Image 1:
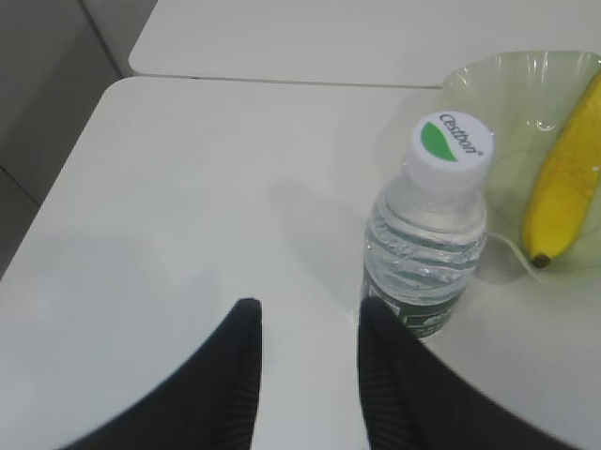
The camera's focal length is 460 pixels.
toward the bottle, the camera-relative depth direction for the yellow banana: closer
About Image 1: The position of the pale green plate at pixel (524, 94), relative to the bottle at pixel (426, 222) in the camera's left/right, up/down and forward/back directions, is 0.13 m right, 0.10 m up and 0.19 m forward.
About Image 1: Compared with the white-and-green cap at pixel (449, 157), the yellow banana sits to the right in the photo.
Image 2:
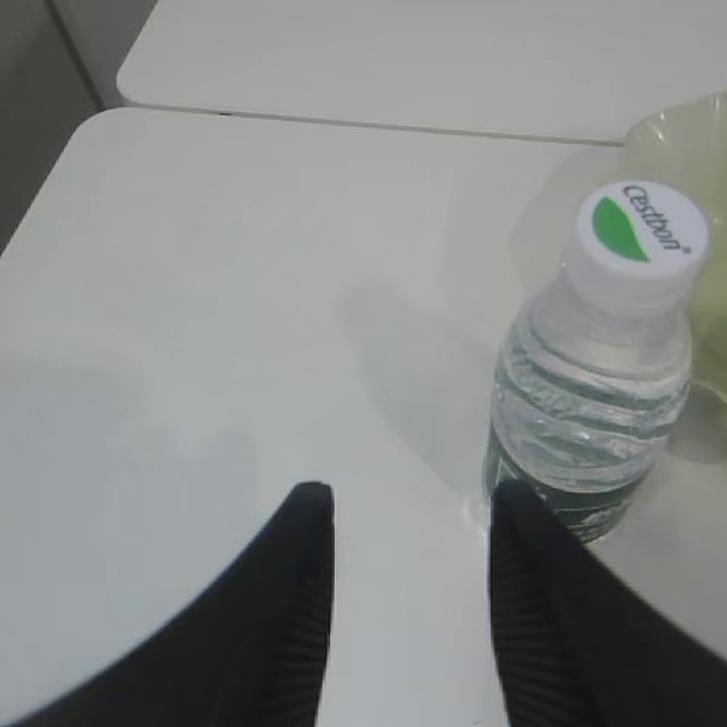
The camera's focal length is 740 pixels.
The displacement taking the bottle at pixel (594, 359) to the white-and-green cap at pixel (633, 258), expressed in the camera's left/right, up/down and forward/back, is 0.00 m right, 0.02 m up and 0.03 m back.
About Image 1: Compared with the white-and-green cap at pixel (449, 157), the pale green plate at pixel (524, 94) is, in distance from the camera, farther.
